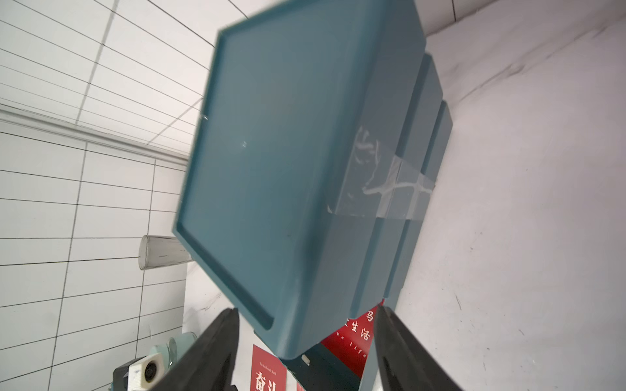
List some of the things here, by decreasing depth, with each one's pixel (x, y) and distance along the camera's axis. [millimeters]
- grey cylinder: [155, 251]; 573 mm
- red book: [268, 373]; 415 mm
- red book: [351, 343]; 321 mm
- white and black device: [144, 373]; 280 mm
- teal plastic storage box: [389, 232]; 194 mm
- teal plastic storage box: [295, 166]; 133 mm

